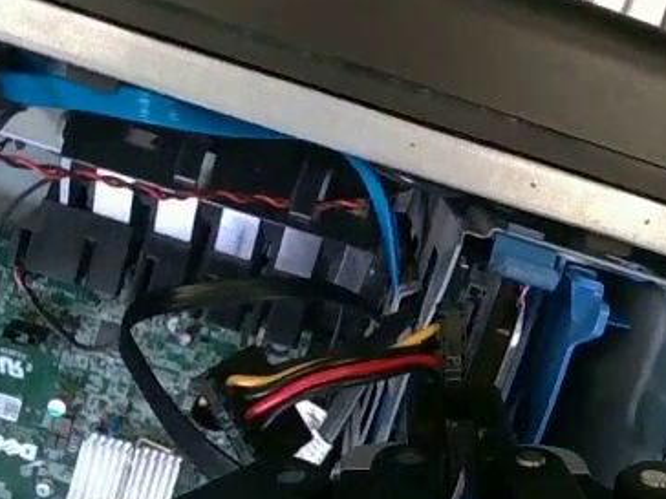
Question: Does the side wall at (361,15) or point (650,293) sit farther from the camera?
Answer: point (650,293)

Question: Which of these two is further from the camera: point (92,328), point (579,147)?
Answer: point (92,328)

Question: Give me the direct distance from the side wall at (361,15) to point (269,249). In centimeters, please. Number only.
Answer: 11.1

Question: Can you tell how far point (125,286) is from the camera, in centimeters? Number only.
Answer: 25.1

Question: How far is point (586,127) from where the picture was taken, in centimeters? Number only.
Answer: 15.3

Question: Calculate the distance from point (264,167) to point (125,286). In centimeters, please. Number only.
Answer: 6.7

